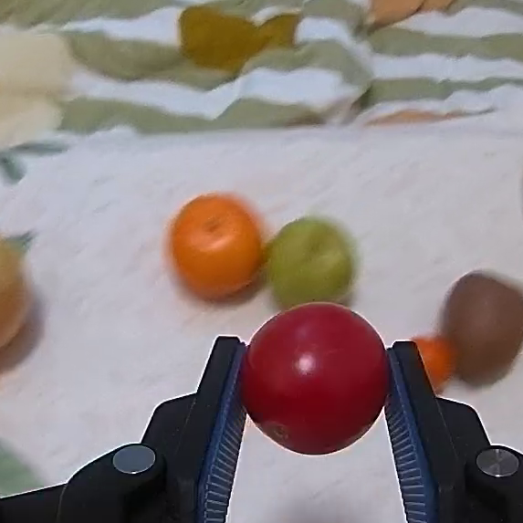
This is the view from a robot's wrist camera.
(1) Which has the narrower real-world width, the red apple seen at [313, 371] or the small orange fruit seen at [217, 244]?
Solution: The red apple.
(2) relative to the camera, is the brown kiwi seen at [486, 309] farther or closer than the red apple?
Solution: Farther.
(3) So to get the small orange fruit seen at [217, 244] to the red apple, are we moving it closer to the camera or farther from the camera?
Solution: Closer.
